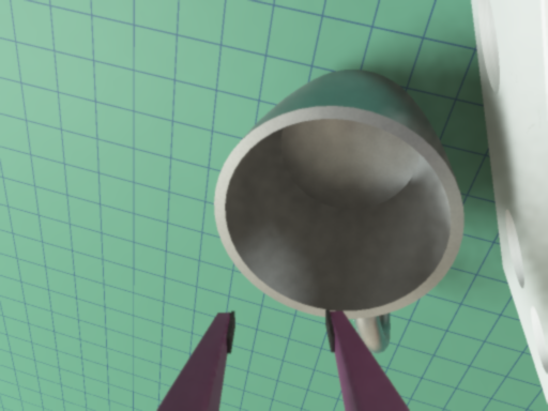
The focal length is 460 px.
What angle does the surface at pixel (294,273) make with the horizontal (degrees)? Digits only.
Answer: 87
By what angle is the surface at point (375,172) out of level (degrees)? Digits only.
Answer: 0
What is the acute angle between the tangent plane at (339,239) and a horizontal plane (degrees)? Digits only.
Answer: 83
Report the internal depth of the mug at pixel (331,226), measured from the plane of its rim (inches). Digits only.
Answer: 2.5
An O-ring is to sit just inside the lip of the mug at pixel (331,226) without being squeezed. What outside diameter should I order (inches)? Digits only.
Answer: 2.9
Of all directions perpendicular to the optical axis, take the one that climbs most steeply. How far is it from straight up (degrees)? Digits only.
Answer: 57
